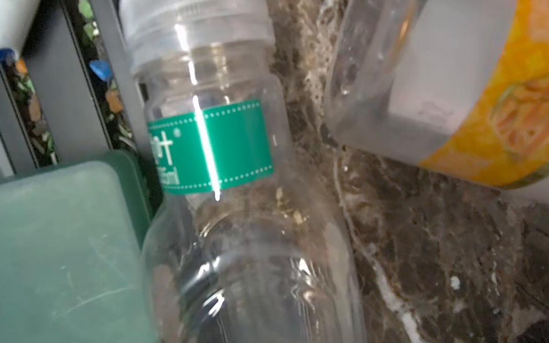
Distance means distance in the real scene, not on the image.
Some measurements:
Report the point-to-point distance between the spot at pixel (141, 0) and the spot at pixel (39, 127). Round it. Answer: 3 inches
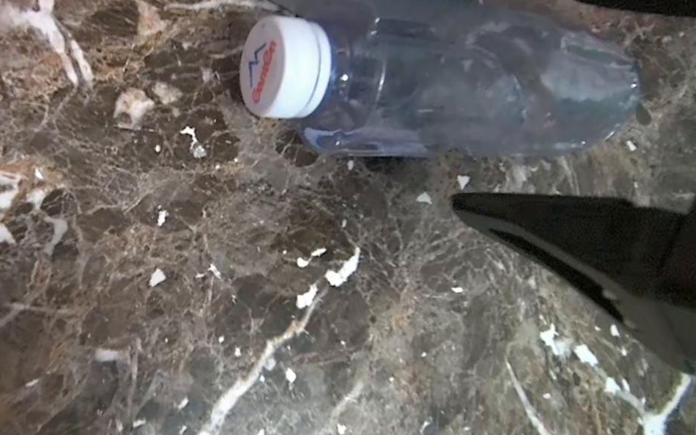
Report the point-to-point distance between the spot at pixel (477, 253) and the spot at pixel (159, 280). Round it. Answer: 6 inches
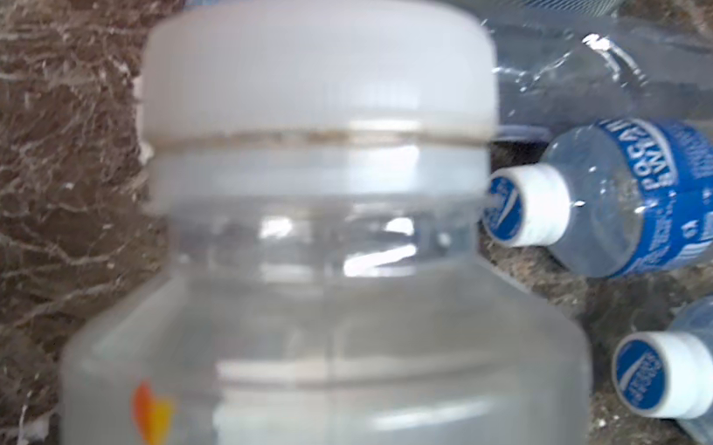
Report the point-to-point distance between the spot at pixel (603, 30) and the spot at pixel (52, 437). Round it. Answer: 11 inches
